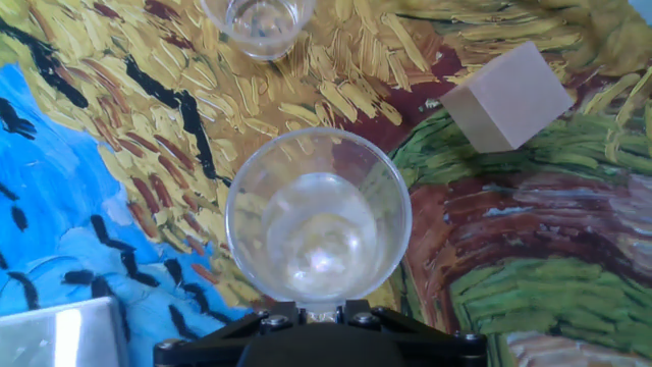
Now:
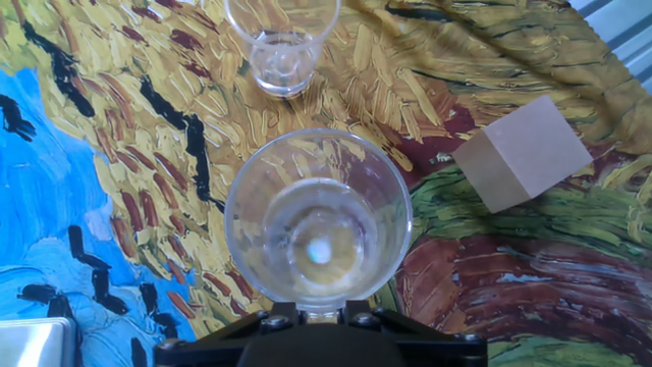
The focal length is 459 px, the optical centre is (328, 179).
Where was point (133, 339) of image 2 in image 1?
[170, 306]
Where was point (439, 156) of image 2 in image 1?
[428, 103]
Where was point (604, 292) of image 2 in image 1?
[580, 213]
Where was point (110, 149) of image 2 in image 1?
[112, 137]
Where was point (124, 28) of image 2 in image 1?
[95, 4]
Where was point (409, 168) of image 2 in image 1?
[398, 122]
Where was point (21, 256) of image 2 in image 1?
[55, 247]
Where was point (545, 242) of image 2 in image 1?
[528, 173]
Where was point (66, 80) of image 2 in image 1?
[51, 71]
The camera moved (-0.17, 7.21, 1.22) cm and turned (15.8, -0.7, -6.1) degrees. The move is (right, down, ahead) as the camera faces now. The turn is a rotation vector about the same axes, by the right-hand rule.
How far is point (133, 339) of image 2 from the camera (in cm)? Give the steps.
In image 1: (170, 306)
Lens distortion: small
With the camera's turn undone = (170, 306) rotated by (-15.8, 0.7, 6.1) degrees = (136, 436)
Parallax in y = 436 - 339 = 97 px
Pixels from centre = 436 - 179 = 257 px
Depth = (focal length · move down - pixels from centre · move ahead) / parallax = (459 · 7.21 - 257 · 1.22) / 97 = (3309.39 - 313.54) / 97 = 2995.85 / 97 = 30.9 cm
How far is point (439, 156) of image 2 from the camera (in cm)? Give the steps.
In image 1: (428, 103)
Lens distortion: small
With the camera's turn undone = (428, 103) rotated by (-15.8, 0.7, 6.1) degrees = (434, 242)
Parallax in y = 242 - 156 = 86 px
Pixels from centre = 242 - 179 = 63 px
Depth = (focal length · move down - pixels from centre · move ahead) / parallax = (459 · 7.21 - 63 · 1.22) / 86 = (3309.39 - 76.86) / 86 = 3232.53 / 86 = 37.6 cm
